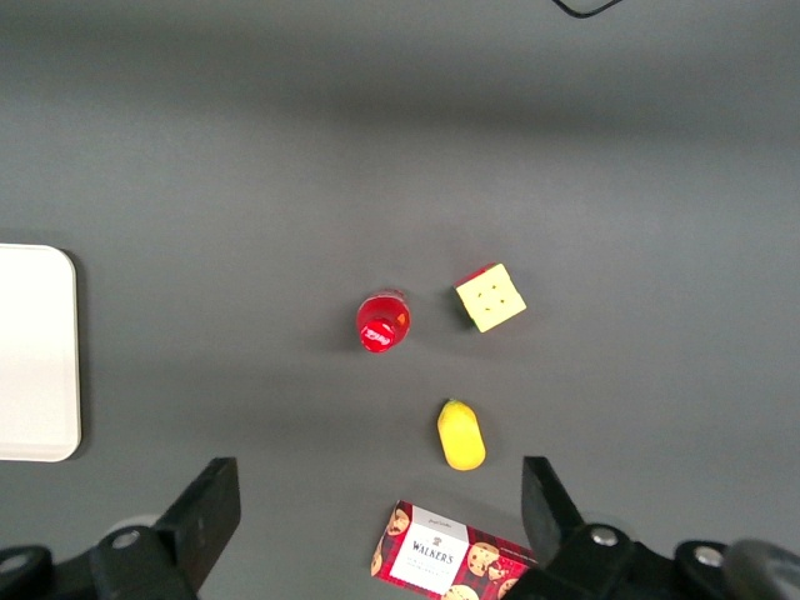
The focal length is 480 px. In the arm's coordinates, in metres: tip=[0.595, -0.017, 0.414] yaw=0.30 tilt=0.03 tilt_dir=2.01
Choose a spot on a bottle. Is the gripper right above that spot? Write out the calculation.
Bottle: pixel (384, 315)
Going straight down, the gripper lands at: (397, 333)
Error right in the picture ≈ -0.011 m
Error up in the picture ≈ 0.015 m
Picture right, in the arm's axes = (cos(yaw), sin(yaw)) = (cos(0.30), sin(0.30)) = (0.955, 0.296)
Picture up, in the arm's axes = (-sin(yaw), cos(yaw)) = (-0.296, 0.955)
Move = error right × picture right + error up × picture up = -0.011 × (0.955, 0.296) + 0.015 × (-0.296, 0.955) = (-0.015, 0.011) m
Target = tip + move = (0.595, -0.017) + (-0.015, 0.011) = (0.580, -0.006) m
Distance to move = √((-0.015)² + 0.011²) = 0.019 m
Lined up (within 0.02 m)? 0.019 < 0.02, so yes
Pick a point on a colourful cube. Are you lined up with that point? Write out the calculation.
Colourful cube: pixel (490, 296)
Going straight down, the gripper lands at: (397, 333)
Error right in the picture ≈ 0.098 m
Error up in the picture ≈ 0.020 m
Picture right, in the arm's axes = (cos(yaw), sin(yaw)) = (cos(0.30), sin(0.30)) = (0.955, 0.296)
Picture up, in the arm's axes = (-sin(yaw), cos(yaw)) = (-0.296, 0.955)
Move = error right × picture right + error up × picture up = 0.098 × (0.955, 0.296) + 0.020 × (-0.296, 0.955) = (0.088, 0.048) m
Target = tip + move = (0.595, -0.017) + (0.088, 0.048) = (0.683, 0.031) m
Distance to move = √(0.088² + 0.048²) = 0.100 m
Lined up (within 0.02 m)? 0.100 ≥ 0.02, so no
